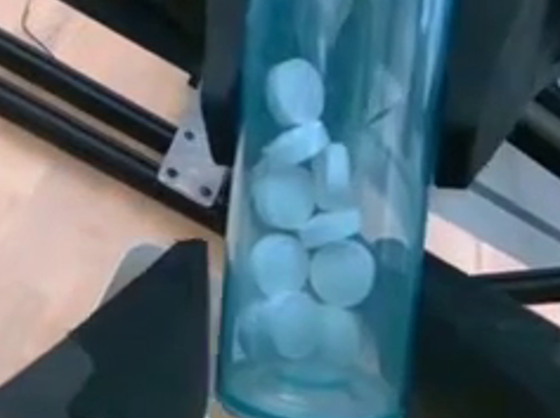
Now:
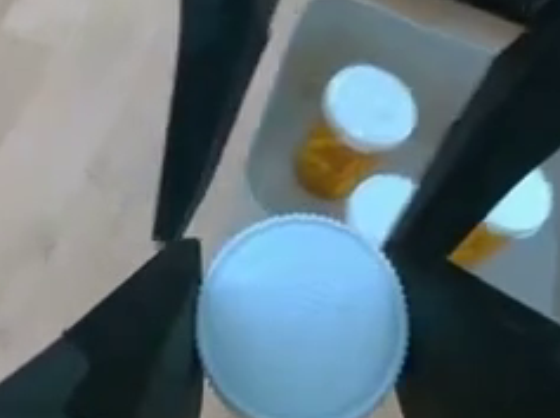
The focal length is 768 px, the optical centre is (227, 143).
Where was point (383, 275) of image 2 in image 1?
moved
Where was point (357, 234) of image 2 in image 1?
moved
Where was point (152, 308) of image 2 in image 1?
on the gripper
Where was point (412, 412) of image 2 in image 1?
on the gripper
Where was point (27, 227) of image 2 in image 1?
out of view
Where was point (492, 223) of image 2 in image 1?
out of view
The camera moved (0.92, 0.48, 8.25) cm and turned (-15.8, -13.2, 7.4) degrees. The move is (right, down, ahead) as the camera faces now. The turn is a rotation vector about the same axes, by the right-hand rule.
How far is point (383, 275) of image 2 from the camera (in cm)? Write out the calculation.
Match in image 1: it moved, so can't triangulate
Depth by eye ~ 9.1 cm
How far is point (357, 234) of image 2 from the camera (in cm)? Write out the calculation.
Match in image 1: it moved, so can't triangulate
Depth by eye ~ 9.3 cm
